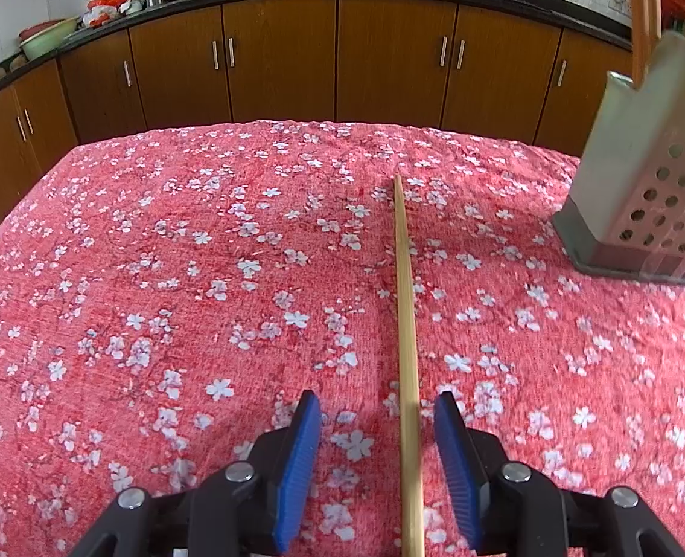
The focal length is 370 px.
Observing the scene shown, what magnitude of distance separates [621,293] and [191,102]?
144.3cm

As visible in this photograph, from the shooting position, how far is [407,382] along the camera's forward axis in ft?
0.436

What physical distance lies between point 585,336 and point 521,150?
7.72 inches

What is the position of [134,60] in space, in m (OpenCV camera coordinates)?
(-0.794, -0.830, 1.058)

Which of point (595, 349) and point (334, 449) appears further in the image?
point (595, 349)

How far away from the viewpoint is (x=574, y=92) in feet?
3.500

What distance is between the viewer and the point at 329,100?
1219mm

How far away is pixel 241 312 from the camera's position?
161 mm

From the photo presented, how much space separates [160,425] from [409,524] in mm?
97

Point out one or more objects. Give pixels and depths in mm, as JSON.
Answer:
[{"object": "red floral tablecloth", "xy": [137, 312], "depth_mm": 161}, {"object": "wooden chopstick", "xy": [410, 402], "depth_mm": 127}, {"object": "grey perforated utensil holder", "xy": [675, 178], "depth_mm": 125}]

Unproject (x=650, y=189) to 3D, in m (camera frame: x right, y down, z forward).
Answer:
(0.155, -0.051, 0.138)

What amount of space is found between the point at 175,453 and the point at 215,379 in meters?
0.034

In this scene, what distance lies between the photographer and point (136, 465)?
0.111m

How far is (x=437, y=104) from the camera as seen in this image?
1200 millimetres

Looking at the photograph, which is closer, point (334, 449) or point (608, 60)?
point (334, 449)

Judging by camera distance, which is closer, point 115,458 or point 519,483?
point 519,483

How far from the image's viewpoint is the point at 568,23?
34.67 inches

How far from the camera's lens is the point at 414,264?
0.183 meters
